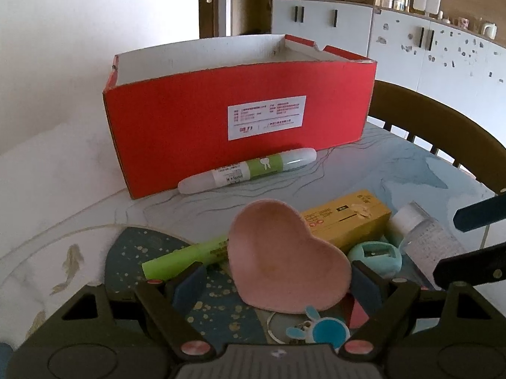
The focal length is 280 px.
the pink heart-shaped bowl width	71 millimetres
